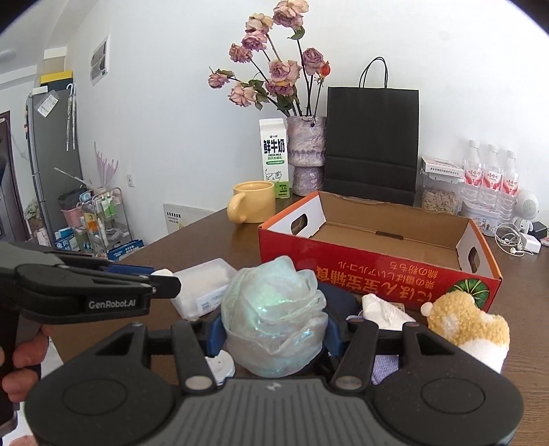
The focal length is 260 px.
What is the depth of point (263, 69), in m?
0.738
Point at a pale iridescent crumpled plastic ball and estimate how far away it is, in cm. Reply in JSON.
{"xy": [272, 317], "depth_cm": 10.5}
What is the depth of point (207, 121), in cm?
96.7
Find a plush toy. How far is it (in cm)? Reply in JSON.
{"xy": [466, 324], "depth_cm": 18.4}
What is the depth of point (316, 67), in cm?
50.2
